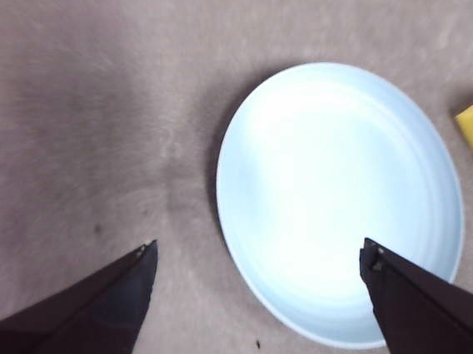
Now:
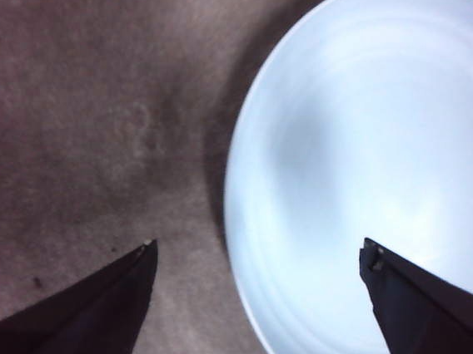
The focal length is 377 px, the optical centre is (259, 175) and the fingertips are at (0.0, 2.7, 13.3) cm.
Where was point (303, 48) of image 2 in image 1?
[259, 106]
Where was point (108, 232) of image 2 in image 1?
[143, 200]
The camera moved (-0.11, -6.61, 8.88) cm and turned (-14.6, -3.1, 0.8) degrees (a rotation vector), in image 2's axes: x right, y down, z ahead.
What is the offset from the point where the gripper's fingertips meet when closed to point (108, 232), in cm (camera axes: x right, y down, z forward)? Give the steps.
Match in image 1: (143, 200)
Lens distortion: small
Without the rotation = (143, 200) rotated by (14.6, 3.1, -0.8) degrees = (163, 105)
Parallax in y = 105 − 232 = -127 px
Pixels from centre = 105 − 175 = -70 px
Depth = (focal length × move down − pixels from centre × move ahead) / parallax = (377 × (-6.61) − (-70) × 8.88) / (-127) = (-2491.97 − (-621.6)) / (-127) = -1870.37 / (-127) = 14.7 cm
Right of the camera = (x − centre x) × depth / focal length = (108 − 259) × 14.7 / 377 = -5.9 cm
Down from the camera = (y − centre y) × depth / focal length = (232 − 175) × 14.7 / 377 = 2.2 cm
Offset = (right, down, depth) − fingertips = (-5.9, 2.2, 14.7) − (0.0, 2.7, 13.3) = (-5.9, -0.5, 1.4) cm
Would the fingertips close on that exact spot? no
